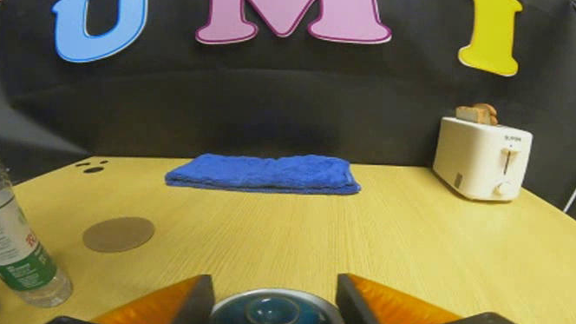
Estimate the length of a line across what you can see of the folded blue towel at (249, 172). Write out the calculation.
Actual size: about 32.4 cm
Endpoints: (170, 171), (353, 175)
Apparent size = sqrt((353 - 170)^2 + (175 - 171)^2) = 183 px
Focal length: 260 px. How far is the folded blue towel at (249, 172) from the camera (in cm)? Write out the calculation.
Depth = focal length * actual size / apparent size = 260 * 32.4 / 183 = 46.0 cm
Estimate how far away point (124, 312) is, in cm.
9.3
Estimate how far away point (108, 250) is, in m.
0.254
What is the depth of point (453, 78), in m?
0.395
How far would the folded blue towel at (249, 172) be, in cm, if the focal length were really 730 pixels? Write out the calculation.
Depth = focal length * actual size / apparent size = 730 * 32.4 / 183 = 129.2 cm
